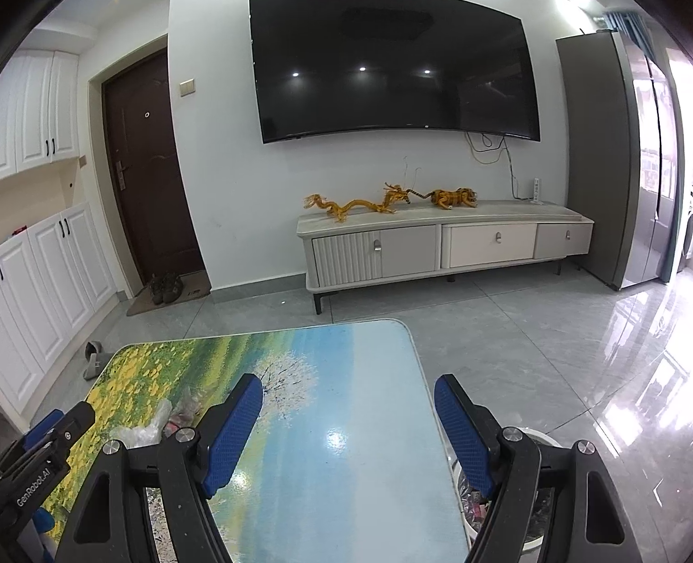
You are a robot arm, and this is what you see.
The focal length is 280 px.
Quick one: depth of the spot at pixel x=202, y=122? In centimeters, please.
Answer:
111.8
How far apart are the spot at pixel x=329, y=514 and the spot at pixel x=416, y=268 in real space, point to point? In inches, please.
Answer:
46.3
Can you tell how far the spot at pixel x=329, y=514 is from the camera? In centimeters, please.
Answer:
18.1
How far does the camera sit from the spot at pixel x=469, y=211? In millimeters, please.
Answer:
1255
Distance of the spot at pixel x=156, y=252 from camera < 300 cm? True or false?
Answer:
true
